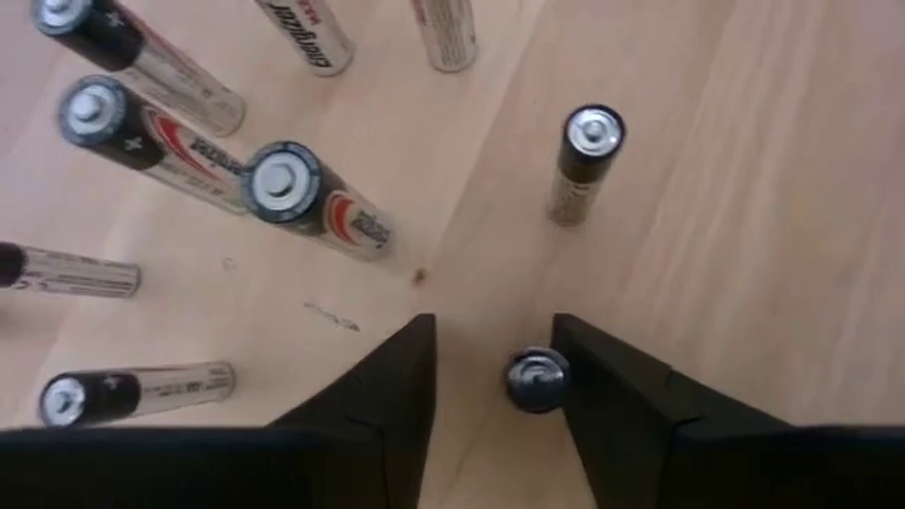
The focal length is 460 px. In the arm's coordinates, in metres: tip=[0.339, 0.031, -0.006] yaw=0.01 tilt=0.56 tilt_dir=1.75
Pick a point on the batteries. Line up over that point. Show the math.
Batteries: at (314, 201)
Where the gripper would land: (498, 339)
Gap right in the picture: about -0.029 m
Gap up in the picture: about 0.020 m
Picture right, in the arm's axes = (cos(yaw), sin(yaw)) = (cos(0.01), sin(0.01)) = (1.000, 0.010)
Picture up, in the arm's axes = (-sin(yaw), cos(yaw)) = (-0.010, 1.000)
Move = gap right * picture right + gap up * picture up = -0.029 * (1.000, 0.010) + 0.020 * (-0.010, 1.000) = (-0.029, 0.020) m
New position = tip + move = (0.339, 0.031) + (-0.029, 0.020) = (0.310, 0.051) m
Length of the move = sqrt((-0.029)^2 + 0.020^2) = 0.035 m
Lined up already (within 0.02 m)? 0.035 >= 0.02, so no
